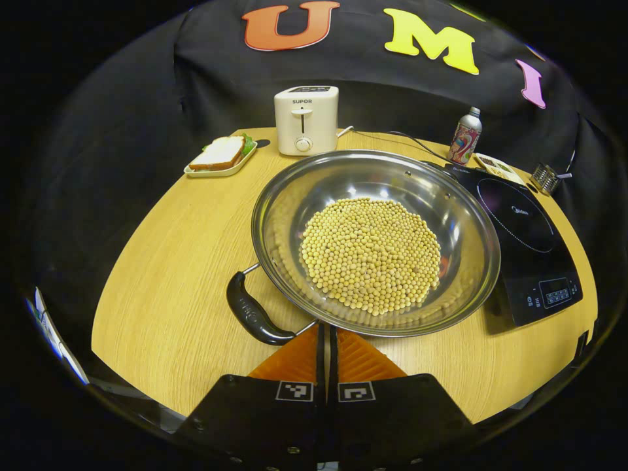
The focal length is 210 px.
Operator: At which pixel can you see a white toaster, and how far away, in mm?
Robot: x=306, y=120, 323 mm
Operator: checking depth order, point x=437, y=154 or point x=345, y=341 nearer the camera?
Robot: point x=345, y=341
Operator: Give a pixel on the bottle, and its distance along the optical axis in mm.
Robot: x=465, y=137, 341 mm
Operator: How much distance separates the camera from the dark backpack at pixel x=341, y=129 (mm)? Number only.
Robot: not in the image
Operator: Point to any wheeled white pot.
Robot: not in frame
